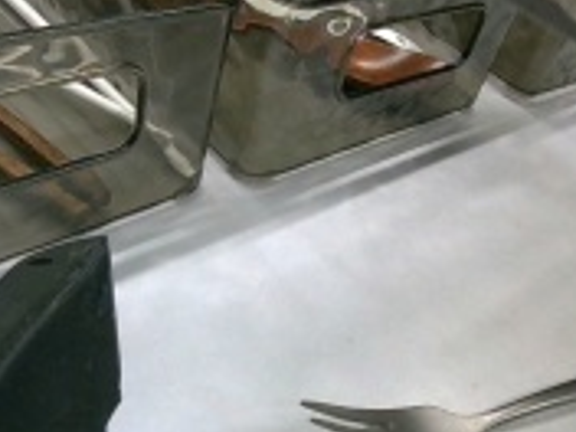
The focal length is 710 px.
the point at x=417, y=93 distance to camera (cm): 31
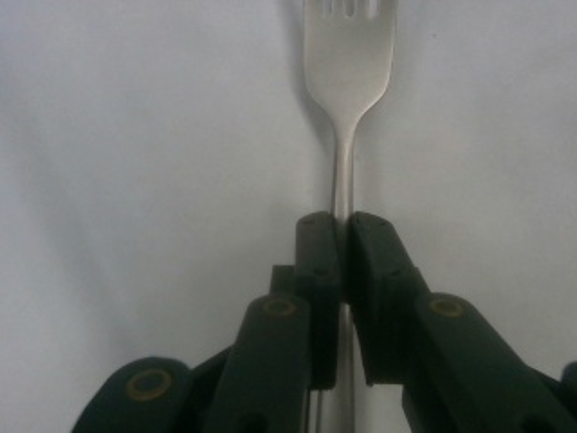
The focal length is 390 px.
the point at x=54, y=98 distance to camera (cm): 12
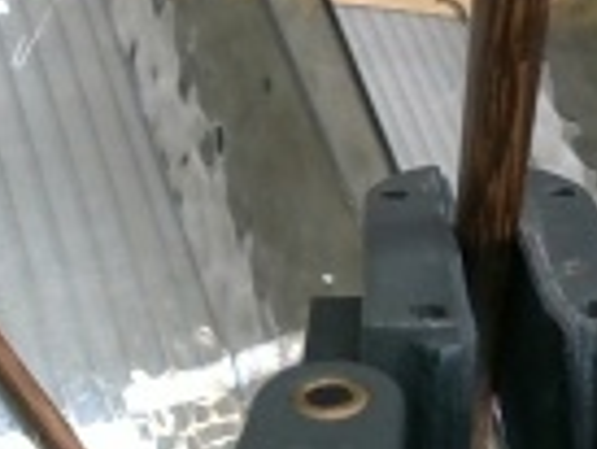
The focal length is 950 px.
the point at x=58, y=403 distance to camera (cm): 25
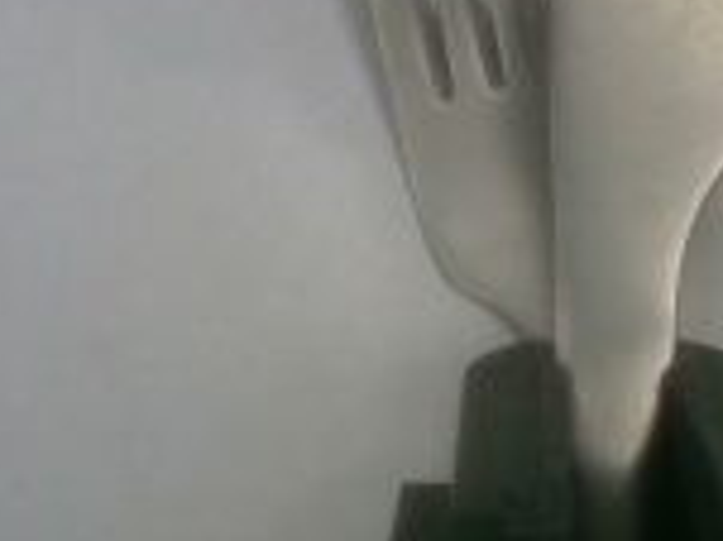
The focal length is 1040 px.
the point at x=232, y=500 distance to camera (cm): 12
